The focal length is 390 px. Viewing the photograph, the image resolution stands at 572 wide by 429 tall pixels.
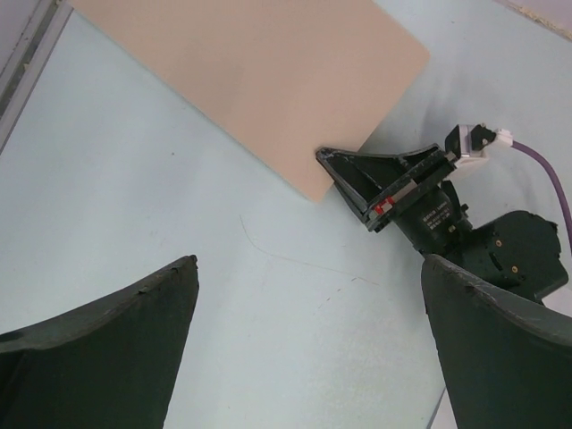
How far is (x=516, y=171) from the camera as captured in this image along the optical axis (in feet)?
1.503

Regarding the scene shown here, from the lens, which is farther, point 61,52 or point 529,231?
point 61,52

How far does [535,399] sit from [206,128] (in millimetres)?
382

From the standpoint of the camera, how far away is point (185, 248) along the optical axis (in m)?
0.394

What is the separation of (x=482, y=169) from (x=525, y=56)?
16.8 centimetres

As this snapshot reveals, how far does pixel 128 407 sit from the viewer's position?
0.313 ft

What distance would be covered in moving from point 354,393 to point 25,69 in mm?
466

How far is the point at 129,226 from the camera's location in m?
0.388

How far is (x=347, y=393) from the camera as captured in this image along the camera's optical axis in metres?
0.404

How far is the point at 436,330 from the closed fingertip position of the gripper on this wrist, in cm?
5.2

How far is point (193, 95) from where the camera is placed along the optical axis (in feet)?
1.325

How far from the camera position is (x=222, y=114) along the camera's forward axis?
0.406 m

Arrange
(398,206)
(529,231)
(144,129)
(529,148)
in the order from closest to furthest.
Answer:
(529,231), (398,206), (144,129), (529,148)

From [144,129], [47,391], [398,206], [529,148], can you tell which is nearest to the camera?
[47,391]

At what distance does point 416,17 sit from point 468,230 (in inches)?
10.88

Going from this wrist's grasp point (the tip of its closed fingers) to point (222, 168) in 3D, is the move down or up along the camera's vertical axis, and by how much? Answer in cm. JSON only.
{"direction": "up", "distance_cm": 6.7}

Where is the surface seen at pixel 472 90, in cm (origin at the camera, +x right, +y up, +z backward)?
(23.0, 15.3, -45.8)

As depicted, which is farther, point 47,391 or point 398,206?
point 398,206

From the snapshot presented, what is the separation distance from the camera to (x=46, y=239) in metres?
0.377

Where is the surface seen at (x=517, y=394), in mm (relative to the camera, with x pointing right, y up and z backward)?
(49, -38, -77)

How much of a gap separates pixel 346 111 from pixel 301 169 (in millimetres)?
87

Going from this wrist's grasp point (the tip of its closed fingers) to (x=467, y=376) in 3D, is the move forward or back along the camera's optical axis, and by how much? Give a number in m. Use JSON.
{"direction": "back", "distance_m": 0.047}

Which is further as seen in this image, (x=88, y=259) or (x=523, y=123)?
(x=523, y=123)

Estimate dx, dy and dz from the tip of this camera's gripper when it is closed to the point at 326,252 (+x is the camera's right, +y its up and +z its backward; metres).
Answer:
(0.036, -0.022, -0.265)

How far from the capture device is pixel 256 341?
0.396 meters

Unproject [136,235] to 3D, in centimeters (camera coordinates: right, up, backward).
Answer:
(-14.7, -2.1, -38.8)

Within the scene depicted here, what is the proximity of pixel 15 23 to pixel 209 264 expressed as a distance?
30.0cm
